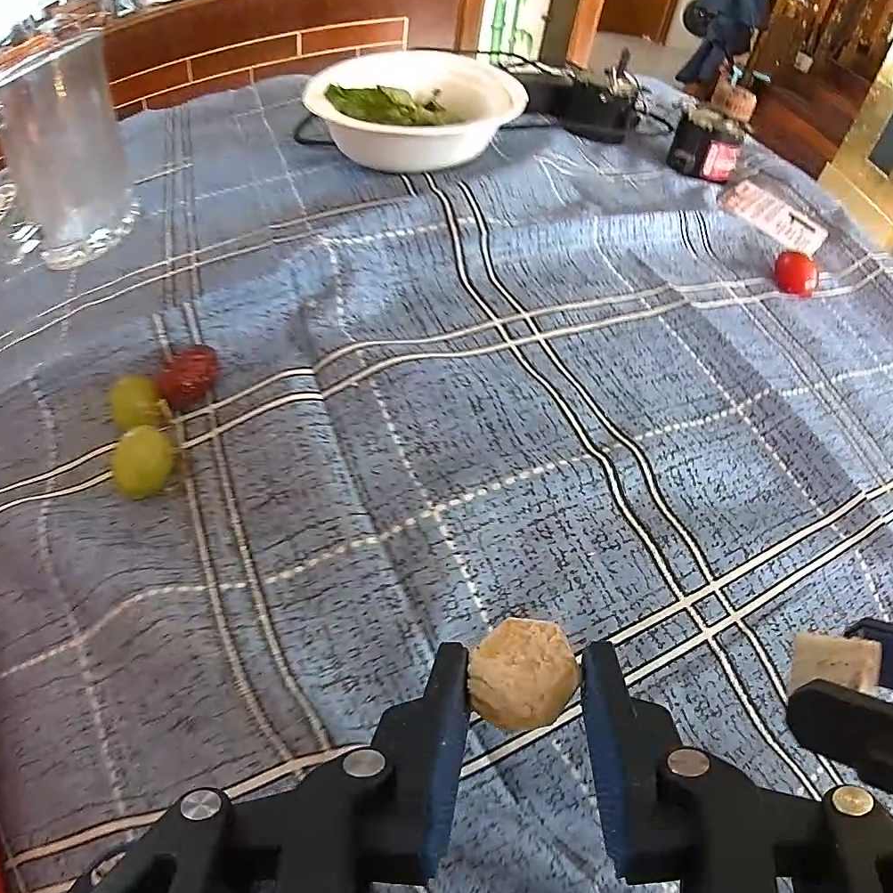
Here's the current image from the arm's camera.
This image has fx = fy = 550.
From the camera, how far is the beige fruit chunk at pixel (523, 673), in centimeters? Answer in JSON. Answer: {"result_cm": 10.8}
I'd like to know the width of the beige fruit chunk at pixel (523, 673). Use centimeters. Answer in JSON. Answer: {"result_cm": 2.3}
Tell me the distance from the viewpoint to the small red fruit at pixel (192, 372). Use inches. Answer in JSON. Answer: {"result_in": 7.6}
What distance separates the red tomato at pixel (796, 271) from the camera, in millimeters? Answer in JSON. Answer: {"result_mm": 303}
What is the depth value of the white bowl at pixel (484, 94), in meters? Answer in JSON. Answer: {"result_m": 0.311}
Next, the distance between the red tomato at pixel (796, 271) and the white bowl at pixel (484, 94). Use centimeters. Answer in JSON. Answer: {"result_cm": 25.3}
